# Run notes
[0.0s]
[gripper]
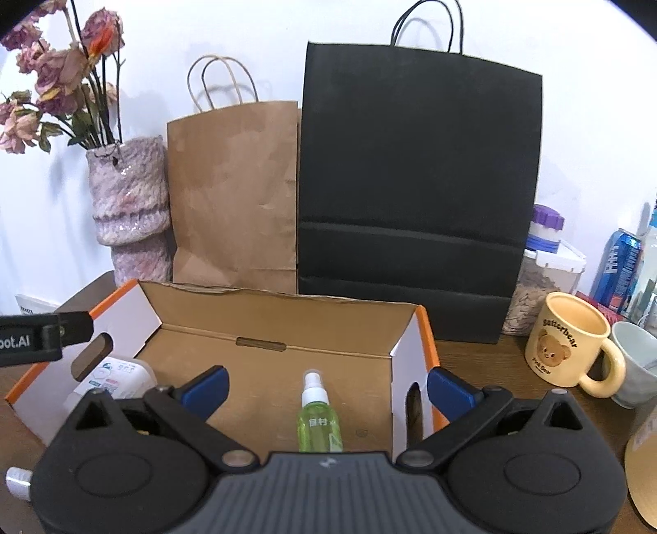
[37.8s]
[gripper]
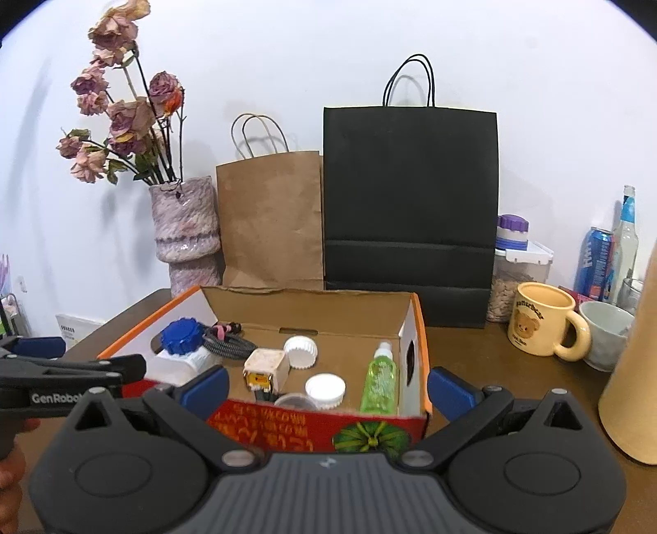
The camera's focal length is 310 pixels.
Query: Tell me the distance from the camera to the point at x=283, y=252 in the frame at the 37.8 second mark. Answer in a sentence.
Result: Measured from the camera, the point at x=283, y=252 in the frame at the 37.8 second mark is 51.0 cm away.
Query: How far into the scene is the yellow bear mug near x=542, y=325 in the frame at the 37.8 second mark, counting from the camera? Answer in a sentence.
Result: The camera sees the yellow bear mug near x=542, y=325 in the frame at the 37.8 second mark at a depth of 33.8 cm.
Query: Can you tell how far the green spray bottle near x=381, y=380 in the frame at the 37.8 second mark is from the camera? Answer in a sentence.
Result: Looking through the camera, the green spray bottle near x=381, y=380 in the frame at the 37.8 second mark is about 29.3 cm away.
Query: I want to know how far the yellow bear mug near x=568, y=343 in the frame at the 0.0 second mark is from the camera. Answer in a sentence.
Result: The scene depth at the yellow bear mug near x=568, y=343 in the frame at the 0.0 second mark is 24.9 cm.
